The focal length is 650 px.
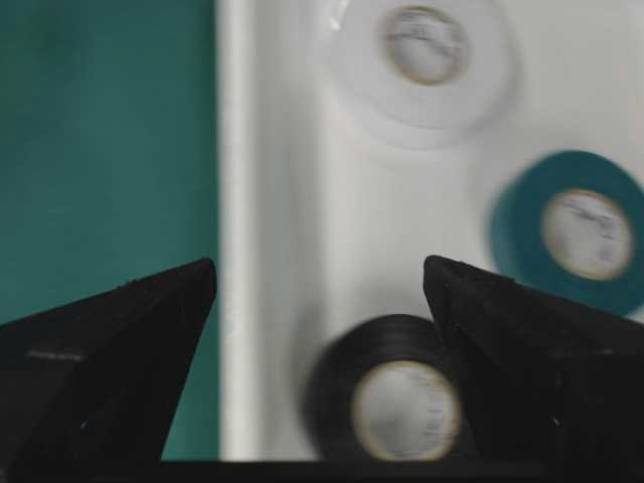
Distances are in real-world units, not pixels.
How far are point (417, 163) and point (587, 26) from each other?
0.115m

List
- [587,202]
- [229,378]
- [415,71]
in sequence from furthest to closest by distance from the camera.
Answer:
[415,71]
[587,202]
[229,378]

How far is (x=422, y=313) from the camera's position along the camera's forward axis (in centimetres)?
26.4

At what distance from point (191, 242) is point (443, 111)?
11.4cm

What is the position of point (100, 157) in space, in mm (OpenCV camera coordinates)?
(-86, -37, 258)

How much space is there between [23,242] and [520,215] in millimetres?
189

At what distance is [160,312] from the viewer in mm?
120

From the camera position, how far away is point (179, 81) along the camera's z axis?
27.1 centimetres

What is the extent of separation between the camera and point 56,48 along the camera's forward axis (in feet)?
0.872

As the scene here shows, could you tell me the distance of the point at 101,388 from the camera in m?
0.096

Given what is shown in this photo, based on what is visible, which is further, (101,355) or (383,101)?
(383,101)

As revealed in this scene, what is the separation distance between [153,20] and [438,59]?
12.4cm

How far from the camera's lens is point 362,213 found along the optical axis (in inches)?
10.62

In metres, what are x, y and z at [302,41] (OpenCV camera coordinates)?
(-0.007, -0.091, 0.284)

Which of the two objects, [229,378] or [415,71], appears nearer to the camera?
[229,378]

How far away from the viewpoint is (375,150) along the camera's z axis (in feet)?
0.911

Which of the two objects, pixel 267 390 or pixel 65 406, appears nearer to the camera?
pixel 65 406

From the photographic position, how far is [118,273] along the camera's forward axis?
0.815 feet

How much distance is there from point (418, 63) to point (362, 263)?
3.80 inches

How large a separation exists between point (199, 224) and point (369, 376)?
0.291 ft

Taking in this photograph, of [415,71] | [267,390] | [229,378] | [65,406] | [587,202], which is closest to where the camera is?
[65,406]

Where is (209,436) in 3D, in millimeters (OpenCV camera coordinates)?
(-39, 68, 239)

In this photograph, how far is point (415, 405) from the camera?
0.244 meters
